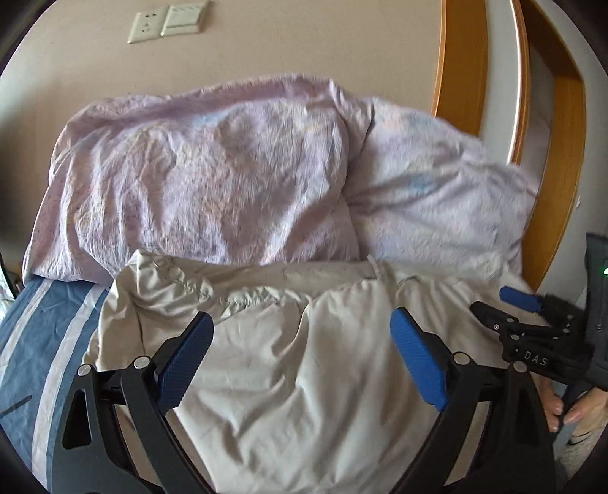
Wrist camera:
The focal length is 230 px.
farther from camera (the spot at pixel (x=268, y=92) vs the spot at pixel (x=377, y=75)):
spot at pixel (x=377, y=75)
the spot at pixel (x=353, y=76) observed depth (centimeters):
36.1
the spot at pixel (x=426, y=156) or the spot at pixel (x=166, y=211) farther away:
spot at pixel (x=426, y=156)
